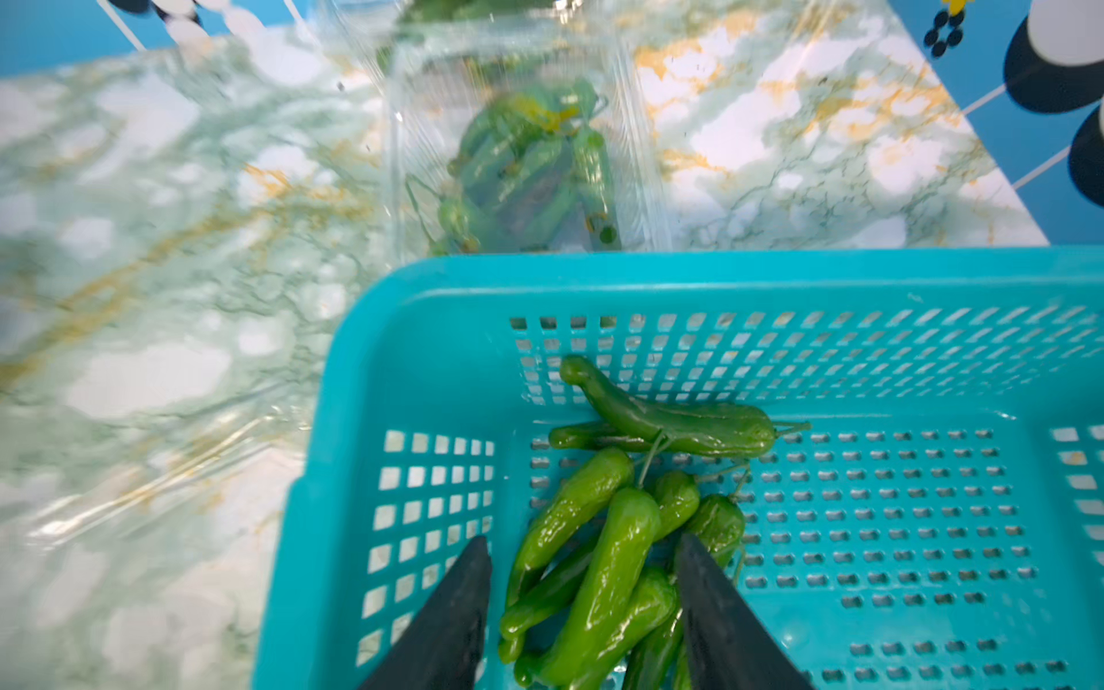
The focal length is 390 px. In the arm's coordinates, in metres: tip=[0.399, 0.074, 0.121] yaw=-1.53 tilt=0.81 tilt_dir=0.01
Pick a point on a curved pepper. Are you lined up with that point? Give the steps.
Curved pepper: pixel (627, 537)
Going straight down, the gripper lands at: (570, 531)
Error right in the image ≈ 0.019 m
Error up in the image ≈ 0.000 m
Image right, in the arm's axes = (cos(yaw), sin(yaw)) = (cos(-1.53), sin(-1.53)) = (0.041, -0.999)
Image up, in the arm's axes = (-sin(yaw), cos(yaw)) = (0.999, 0.041)
Move = error right × image right + error up × image up = 0.019 × (0.041, -0.999) + 0.000 × (0.999, 0.041) = (0.001, -0.019) m
Target = tip + move = (0.399, 0.074) + (0.001, -0.019) = (0.400, 0.055) m
Length of the move = √(0.001² + (-0.019)²) = 0.019 m
Lined up (within 0.02 m)? 0.019 < 0.02, so yes
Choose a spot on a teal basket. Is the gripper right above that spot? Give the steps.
Teal basket: pixel (922, 573)
Going straight down, the gripper lands at: (570, 531)
Error right in the image ≈ 0.171 m
Error up in the image ≈ -0.022 m
Image right, in the arm's axes = (cos(yaw), sin(yaw)) = (cos(-1.53), sin(-1.53)) = (0.041, -0.999)
Image up, in the arm's axes = (-sin(yaw), cos(yaw)) = (0.999, 0.041)
Move = error right × image right + error up × image up = 0.171 × (0.041, -0.999) + (-0.022) × (0.999, 0.041) = (-0.015, -0.172) m
Target = tip + move = (0.399, 0.074) + (-0.015, -0.172) = (0.384, -0.098) m
Length of the move = √((-0.015)² + (-0.172)²) = 0.173 m
Lined up (within 0.02 m)? 0.173 ≥ 0.02, so no
